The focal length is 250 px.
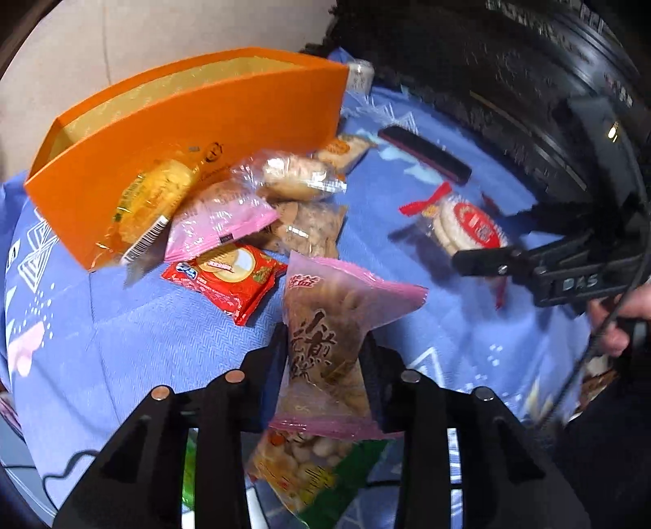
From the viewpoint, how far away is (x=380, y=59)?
43.0cm

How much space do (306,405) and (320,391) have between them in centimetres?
1.1

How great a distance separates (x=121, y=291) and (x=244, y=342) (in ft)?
0.400

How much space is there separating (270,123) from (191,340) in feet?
0.679

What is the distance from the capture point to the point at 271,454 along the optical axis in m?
0.108

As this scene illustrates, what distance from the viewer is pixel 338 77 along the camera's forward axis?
0.221m

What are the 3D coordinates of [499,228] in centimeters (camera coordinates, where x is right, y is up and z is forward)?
(15.7, 3.5, 17.8)

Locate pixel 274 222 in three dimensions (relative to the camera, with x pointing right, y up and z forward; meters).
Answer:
(-0.035, 0.033, 0.180)

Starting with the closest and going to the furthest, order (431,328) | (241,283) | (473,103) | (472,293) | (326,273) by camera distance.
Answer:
(326,273)
(241,283)
(431,328)
(472,293)
(473,103)

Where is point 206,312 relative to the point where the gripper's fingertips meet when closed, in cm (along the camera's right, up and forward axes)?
(-8.5, 0.2, 3.8)

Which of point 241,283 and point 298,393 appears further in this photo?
point 241,283

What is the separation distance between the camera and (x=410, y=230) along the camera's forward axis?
0.244 meters

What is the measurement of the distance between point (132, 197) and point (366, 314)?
165 millimetres

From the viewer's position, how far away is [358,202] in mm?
255

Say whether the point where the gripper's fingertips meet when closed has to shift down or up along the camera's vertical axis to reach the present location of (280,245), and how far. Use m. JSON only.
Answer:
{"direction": "up", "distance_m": 0.052}

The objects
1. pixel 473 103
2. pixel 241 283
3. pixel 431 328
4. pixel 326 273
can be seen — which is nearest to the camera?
pixel 326 273

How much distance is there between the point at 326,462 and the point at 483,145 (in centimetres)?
54.4

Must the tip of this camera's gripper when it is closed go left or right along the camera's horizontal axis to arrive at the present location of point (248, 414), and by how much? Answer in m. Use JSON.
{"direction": "left", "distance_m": 0.022}

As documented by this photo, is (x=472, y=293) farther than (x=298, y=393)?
Yes

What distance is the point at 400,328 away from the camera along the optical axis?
0.603 feet

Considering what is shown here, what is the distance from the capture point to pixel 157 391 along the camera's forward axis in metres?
0.062

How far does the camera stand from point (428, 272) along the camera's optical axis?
0.217 m

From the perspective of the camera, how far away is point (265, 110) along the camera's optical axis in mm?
198

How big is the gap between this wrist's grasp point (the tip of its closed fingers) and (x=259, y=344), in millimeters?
56

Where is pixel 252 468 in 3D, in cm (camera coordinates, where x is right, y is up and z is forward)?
(-3.9, -11.2, 10.3)

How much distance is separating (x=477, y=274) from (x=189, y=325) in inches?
7.95

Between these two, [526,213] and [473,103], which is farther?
[473,103]
